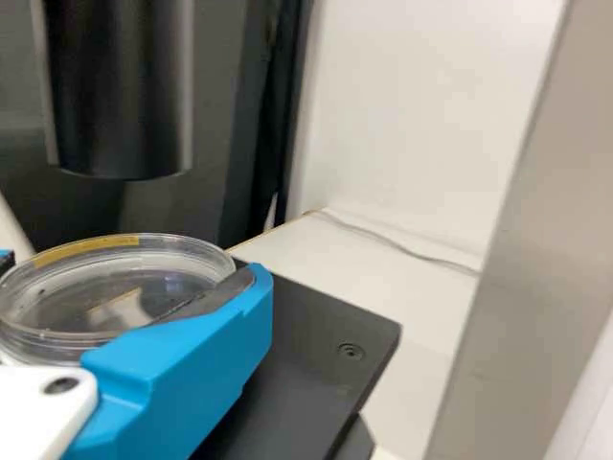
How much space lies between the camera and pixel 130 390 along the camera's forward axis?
0.07 meters

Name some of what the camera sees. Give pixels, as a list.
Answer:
- petri dish (86, 297)
- black stage (326, 321)
